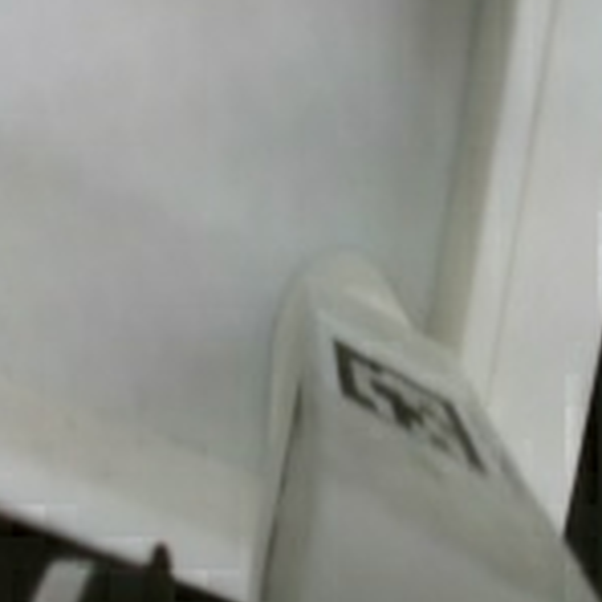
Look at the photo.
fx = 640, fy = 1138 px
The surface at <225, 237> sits 15.3 cm from the camera.
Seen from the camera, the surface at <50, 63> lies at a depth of 14.8 cm.
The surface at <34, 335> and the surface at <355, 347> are 9.4 cm apart.
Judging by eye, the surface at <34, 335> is 15.4 cm from the camera.
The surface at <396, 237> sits 15.3 cm from the camera.
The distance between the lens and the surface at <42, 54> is 14.7 cm.
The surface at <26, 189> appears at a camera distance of 15.0 cm.
